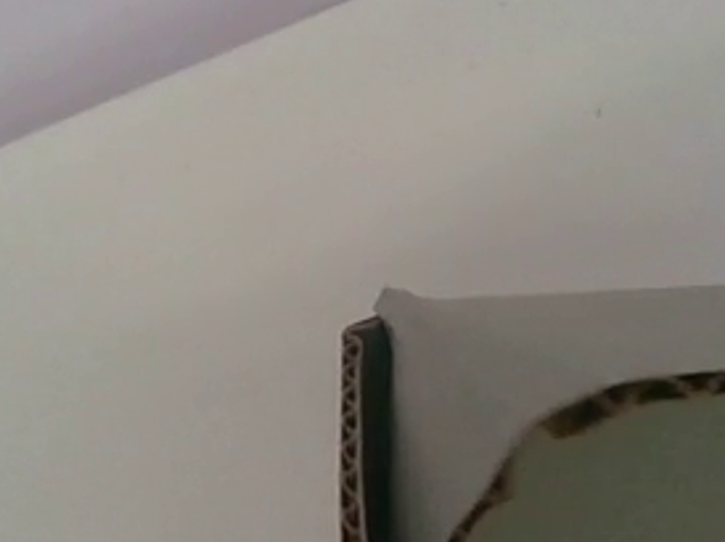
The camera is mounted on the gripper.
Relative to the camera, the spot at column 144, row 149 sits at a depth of 38 centimetres.
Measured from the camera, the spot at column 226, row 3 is 40 centimetres away.
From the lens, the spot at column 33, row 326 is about 34 centimetres away.
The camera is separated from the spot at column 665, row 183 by 33 centimetres.
